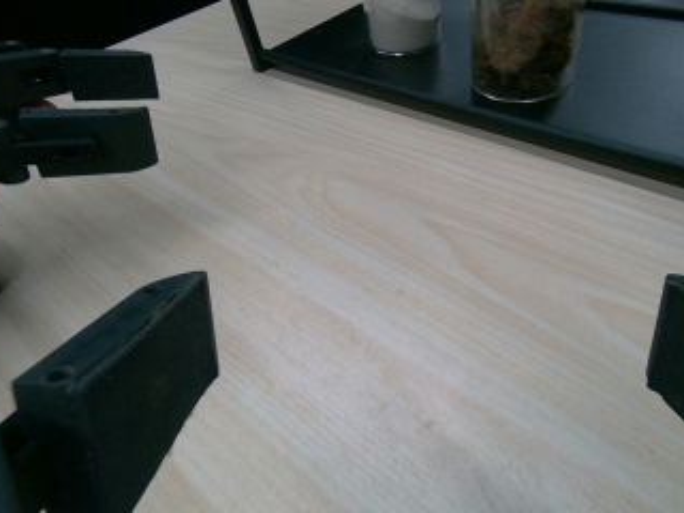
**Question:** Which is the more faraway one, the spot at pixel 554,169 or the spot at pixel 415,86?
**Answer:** the spot at pixel 415,86

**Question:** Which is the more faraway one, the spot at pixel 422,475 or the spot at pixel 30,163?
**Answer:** the spot at pixel 30,163

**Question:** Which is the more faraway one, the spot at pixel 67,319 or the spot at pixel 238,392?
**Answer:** the spot at pixel 67,319

